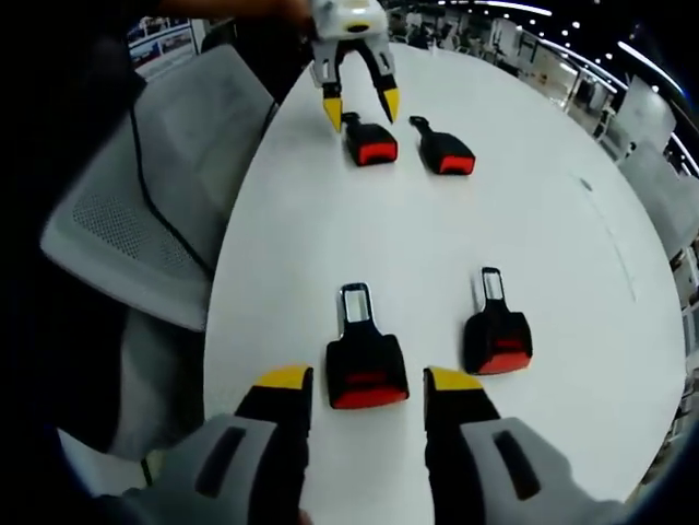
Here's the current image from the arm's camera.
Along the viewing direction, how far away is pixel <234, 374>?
It's about 15 centimetres away.
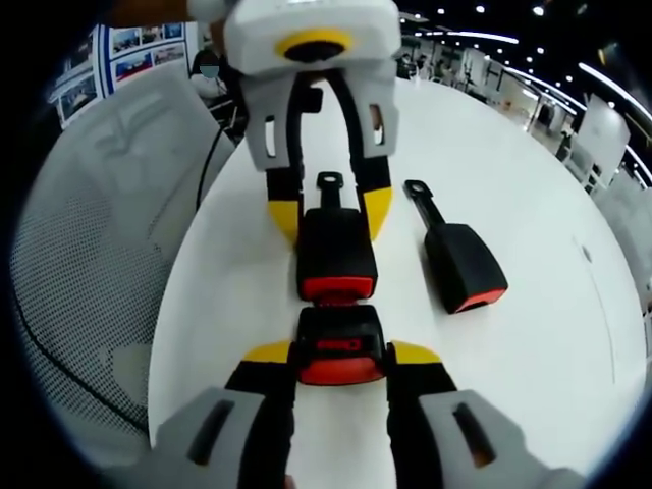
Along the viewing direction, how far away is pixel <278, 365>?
It's about 8 centimetres away.
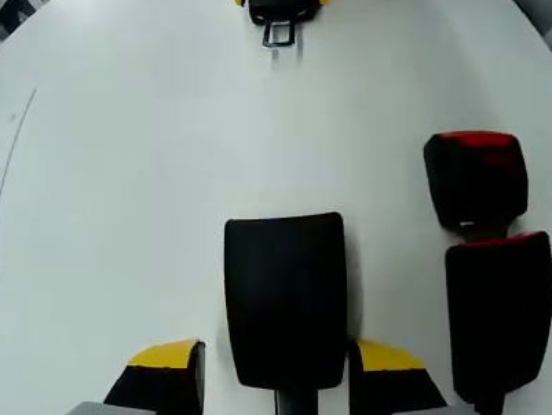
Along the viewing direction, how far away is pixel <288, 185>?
It's about 15 centimetres away.
